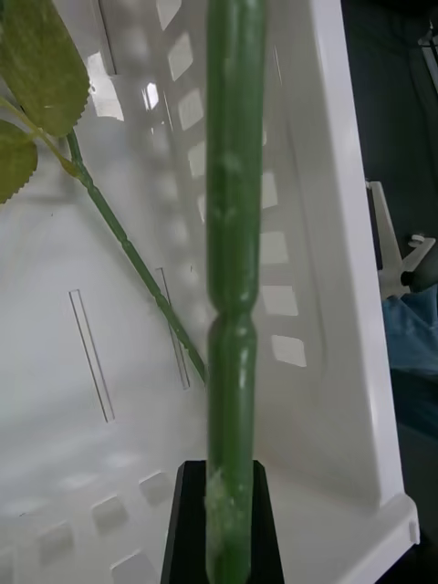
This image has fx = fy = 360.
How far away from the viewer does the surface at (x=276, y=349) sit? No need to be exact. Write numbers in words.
eighteen centimetres
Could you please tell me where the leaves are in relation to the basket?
The leaves are in the white basket.
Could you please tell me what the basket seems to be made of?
The basket seems to be made of plastic.
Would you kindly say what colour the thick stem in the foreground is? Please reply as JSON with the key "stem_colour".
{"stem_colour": "green"}
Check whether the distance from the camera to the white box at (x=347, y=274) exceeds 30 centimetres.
no
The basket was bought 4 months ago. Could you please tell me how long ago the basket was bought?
The basket was bought 4 months ago.
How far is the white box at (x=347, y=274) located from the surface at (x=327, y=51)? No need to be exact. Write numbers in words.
eight centimetres
